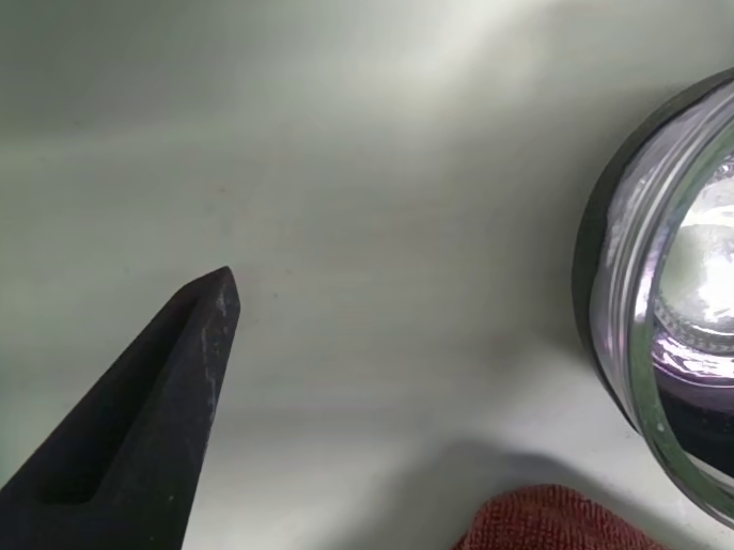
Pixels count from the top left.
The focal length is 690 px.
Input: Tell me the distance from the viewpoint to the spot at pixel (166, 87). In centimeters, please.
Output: 13.7
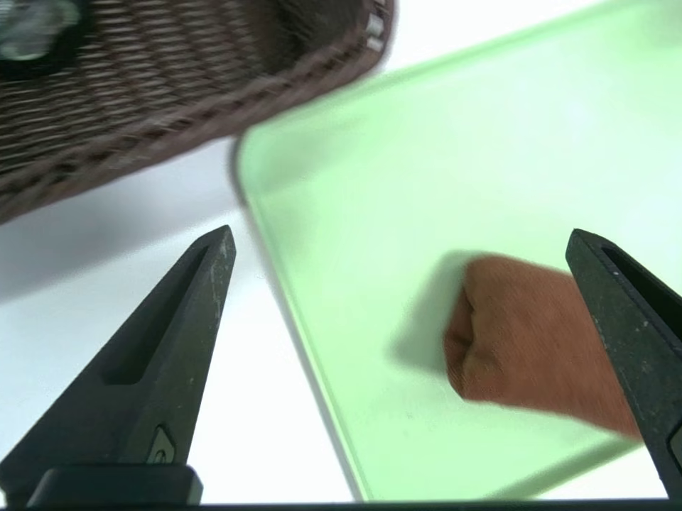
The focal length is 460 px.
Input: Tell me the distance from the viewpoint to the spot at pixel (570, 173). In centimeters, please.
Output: 28.1
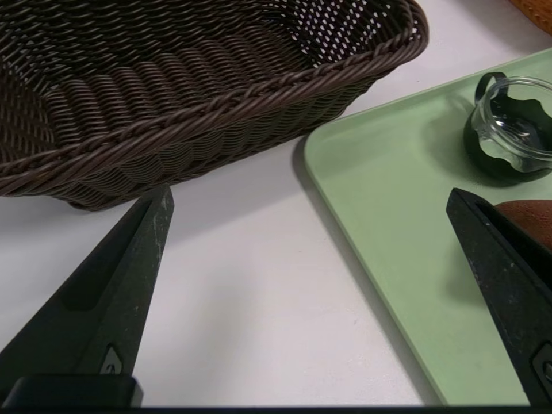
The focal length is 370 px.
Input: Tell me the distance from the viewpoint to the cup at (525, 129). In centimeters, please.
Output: 27.1
